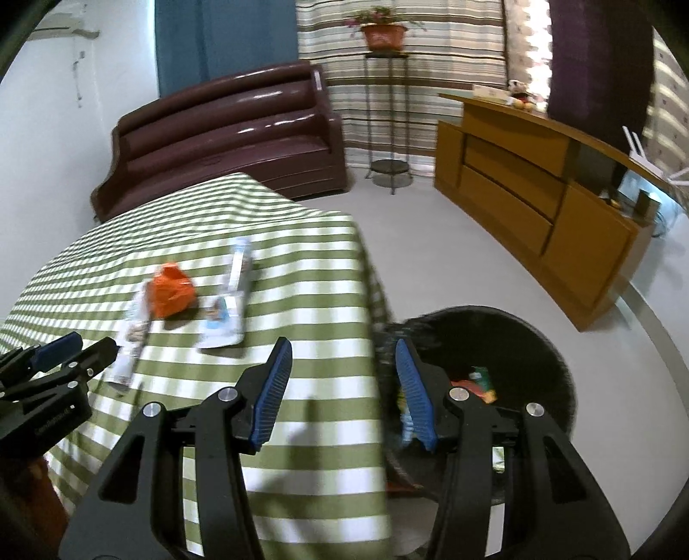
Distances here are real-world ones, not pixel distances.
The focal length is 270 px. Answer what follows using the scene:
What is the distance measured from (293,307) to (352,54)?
6.999 feet

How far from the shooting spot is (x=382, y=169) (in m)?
1.64

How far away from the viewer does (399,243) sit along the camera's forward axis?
124.8 centimetres

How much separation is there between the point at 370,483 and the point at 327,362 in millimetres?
78

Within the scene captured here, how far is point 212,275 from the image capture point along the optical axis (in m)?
0.24

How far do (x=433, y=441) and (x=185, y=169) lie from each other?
2.01 meters

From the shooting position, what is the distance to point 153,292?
0.595ft

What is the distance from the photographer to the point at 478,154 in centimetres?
112.1

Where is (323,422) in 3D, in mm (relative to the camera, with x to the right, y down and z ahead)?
(-12, 78, 127)

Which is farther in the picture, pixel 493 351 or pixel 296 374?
pixel 493 351

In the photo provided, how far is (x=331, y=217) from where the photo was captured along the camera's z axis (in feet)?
0.98

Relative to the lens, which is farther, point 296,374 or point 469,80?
point 469,80

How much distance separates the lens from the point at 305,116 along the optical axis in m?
1.68

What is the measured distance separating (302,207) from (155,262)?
0.768ft

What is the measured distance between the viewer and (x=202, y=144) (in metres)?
1.56

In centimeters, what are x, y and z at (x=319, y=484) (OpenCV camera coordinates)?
(-1.3, 10.2, 10.0)

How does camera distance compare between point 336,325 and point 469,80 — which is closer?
point 336,325
